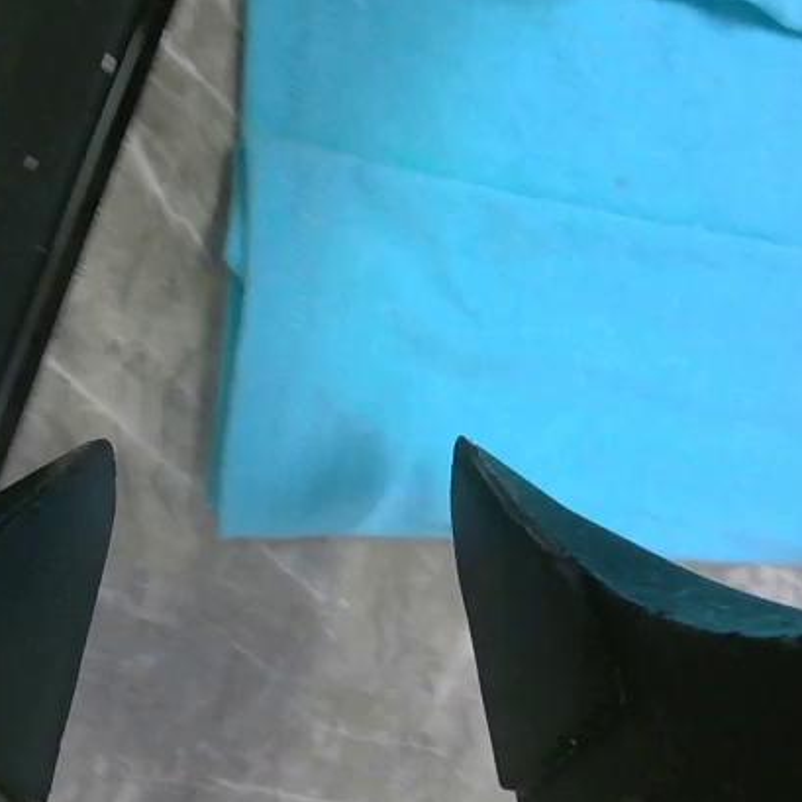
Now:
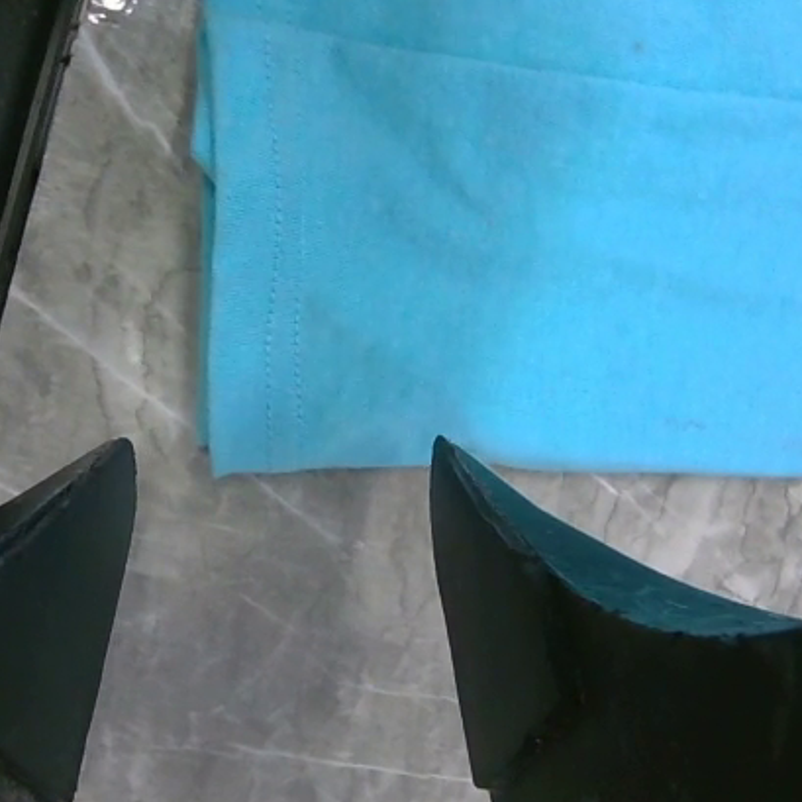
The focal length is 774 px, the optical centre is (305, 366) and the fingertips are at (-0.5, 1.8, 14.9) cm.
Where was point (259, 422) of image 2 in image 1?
[265, 491]
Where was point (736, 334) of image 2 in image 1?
[690, 437]
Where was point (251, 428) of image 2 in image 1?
[257, 496]
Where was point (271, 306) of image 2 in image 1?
[284, 392]
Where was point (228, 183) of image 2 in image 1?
[255, 284]
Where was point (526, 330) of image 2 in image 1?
[503, 423]
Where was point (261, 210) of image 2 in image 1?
[282, 308]
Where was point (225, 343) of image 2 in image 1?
[241, 423]
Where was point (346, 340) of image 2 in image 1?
[347, 426]
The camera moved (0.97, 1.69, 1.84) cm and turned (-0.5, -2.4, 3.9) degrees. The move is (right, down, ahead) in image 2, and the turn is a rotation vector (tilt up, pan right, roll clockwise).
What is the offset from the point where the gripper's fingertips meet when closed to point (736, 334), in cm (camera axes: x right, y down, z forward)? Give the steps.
In image 1: (690, 437)
Lens distortion: small
With the camera's turn undone = (690, 437) rotated by (0.5, 2.4, -3.9) degrees = (735, 404)
Shift in y = 404 - 334 = 70 px
Pixels from centre = 404 - 366 = 38 px
Depth = (focal length * move down - pixels from centre * move ahead) / shift = (774 * 1.69 - 38 * 1.84) / 70 = (1308.06 - 69.92) / 70 = 1238.14 / 70 = 17.7 cm
Right of the camera = (x - centre x) * depth / focal length = (736 - 305) * 17.7 / 774 = 9.9 cm
Down from the camera = (y - centre y) * depth / focal length = (334 - 366) * 17.7 / 774 = -0.7 cm
Offset = (right, down, depth) - fingertips = (9.9, -0.7, 17.7) - (-0.5, 1.8, 14.9) = (10.4, -2.5, 2.8) cm
Between the fingers? no
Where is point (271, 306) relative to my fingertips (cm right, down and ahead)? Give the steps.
In image 1: (284, 392)
Lens distortion: small
With the camera's turn undone = (284, 392) rotated by (0.5, 2.4, -3.9) degrees = (318, 386)
Shift in y = 386 - 306 = 80 px
Pixels from centre = 386 - 366 = 20 px
Depth = (focal length * move down - pixels from centre * move ahead) / shift = (774 * 1.69 - 20 * 1.84) / 80 = (1308.06 - 36.8) / 80 = 1271.26 / 80 = 15.9 cm
Right of the camera = (x - centre x) * depth / focal length = (271 - 305) * 15.9 / 774 = -0.7 cm
Down from the camera = (y - centre y) * depth / focal length = (306 - 366) * 15.9 / 774 = -1.2 cm
Offset = (right, down, depth) - fingertips = (-0.7, -1.2, 15.9) - (-0.5, 1.8, 14.9) = (-0.2, -3.0, 1.0) cm
Between the fingers? no
